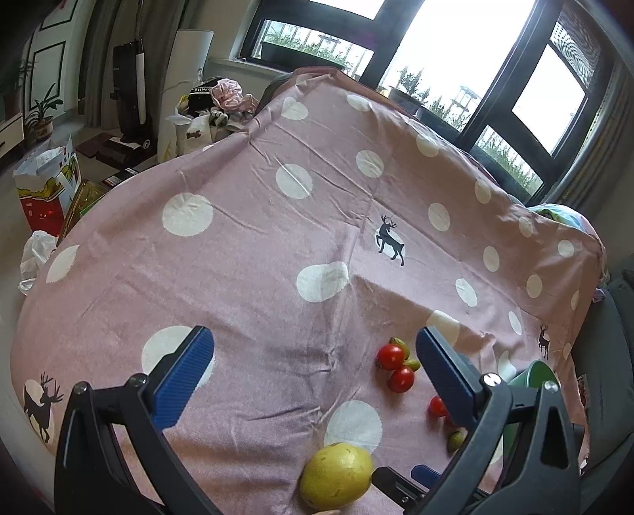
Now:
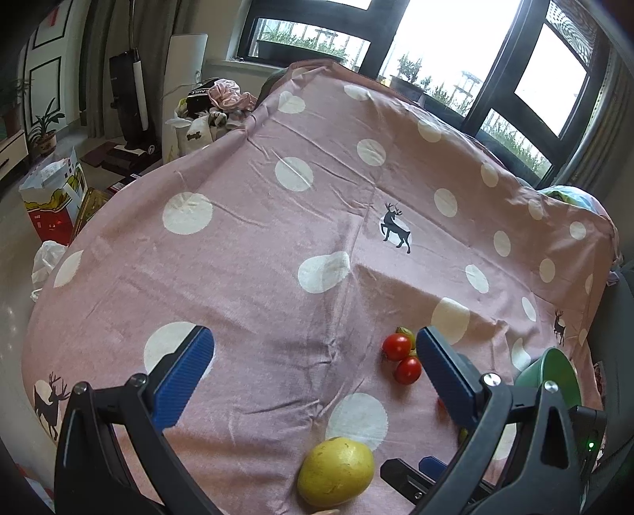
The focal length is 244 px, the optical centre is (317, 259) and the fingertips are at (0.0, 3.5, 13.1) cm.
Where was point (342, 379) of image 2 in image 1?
[340, 387]
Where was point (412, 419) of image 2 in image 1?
[404, 426]
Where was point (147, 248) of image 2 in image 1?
[145, 248]
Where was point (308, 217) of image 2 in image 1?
[307, 225]
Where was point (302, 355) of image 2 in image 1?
[303, 363]
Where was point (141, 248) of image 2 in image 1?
[139, 248]
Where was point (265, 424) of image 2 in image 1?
[268, 430]
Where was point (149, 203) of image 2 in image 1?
[150, 201]
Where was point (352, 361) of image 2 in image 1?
[349, 370]
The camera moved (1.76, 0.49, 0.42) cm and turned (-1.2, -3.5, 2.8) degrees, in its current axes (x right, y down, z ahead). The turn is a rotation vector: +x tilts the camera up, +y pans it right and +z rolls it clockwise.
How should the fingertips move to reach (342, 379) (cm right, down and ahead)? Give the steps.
In image 1: (340, 387)
Lens distortion: large, but it mostly cancels out here
Corrected for the turn = (340, 387) rotated by (1.2, 3.5, -2.8) degrees = (361, 380)
Disparity in x = 361 - 342 = 19 px
Pixels from centre = 361 - 317 = 44 px
Depth = (focal length * move right - pixels from centre * move ahead) / disparity = (244 * 1.76 - 44 * 0.42) / 19 = (429.44 - 18.48) / 19 = 410.96 / 19 = 21.6 cm
Right of the camera ≈ 2.4 cm
Down from the camera ≈ 11.7 cm
From the fingertips = (right, down, depth) - fingertips = (2.4, 11.7, 21.6) - (0.0, 3.5, 13.1) = (2.4, 8.2, 8.5) cm
Between the fingers? no
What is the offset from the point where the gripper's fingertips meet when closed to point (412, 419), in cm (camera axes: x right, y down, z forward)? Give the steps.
In image 1: (404, 426)
Lens distortion: too large to triangulate
Depth ≈ 20.3 cm
Right of the camera ≈ 10.0 cm
Down from the camera ≈ 17.0 cm
From the fingertips = (right, down, depth) - fingertips = (10.0, 17.0, 20.3) - (0.0, 3.5, 13.1) = (10.0, 13.5, 7.2) cm
Between the fingers? no
